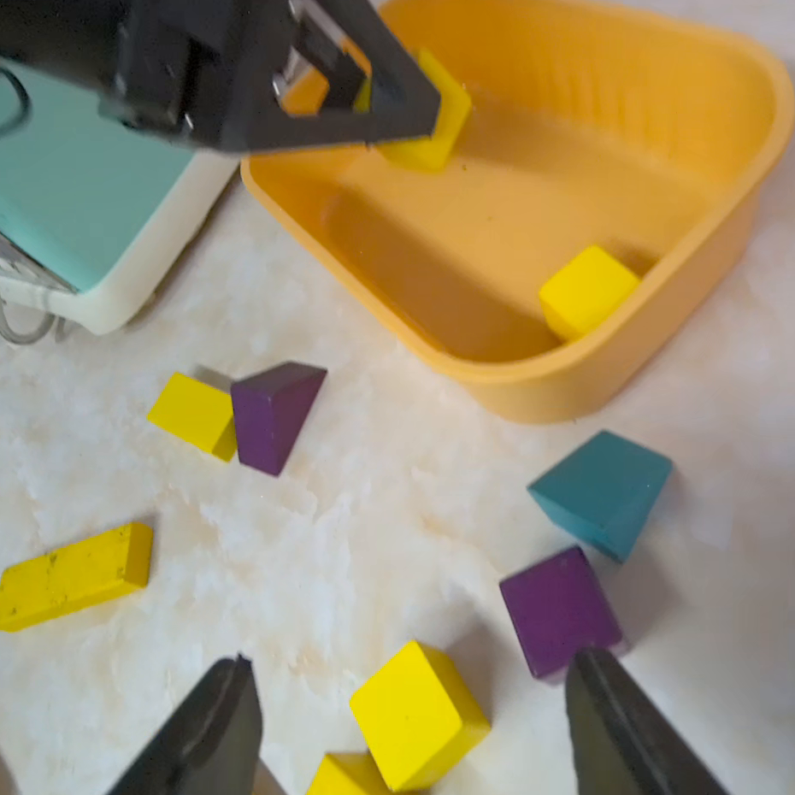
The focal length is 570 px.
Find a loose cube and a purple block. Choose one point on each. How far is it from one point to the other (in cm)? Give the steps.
Loose cube: pixel (416, 717), depth ≈ 18.3 cm
Purple block: pixel (558, 610), depth ≈ 18.1 cm
Gap in the image plane ≈ 5.5 cm
Depth gap = 18.3 - 18.1 = 0.2 cm
Total distance = √(gap in the image plane² + depth gap²) = √(5.5² + 0.2²) = 5.5 cm
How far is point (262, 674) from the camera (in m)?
0.242
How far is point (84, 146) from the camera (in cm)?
33.9
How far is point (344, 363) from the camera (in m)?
0.304
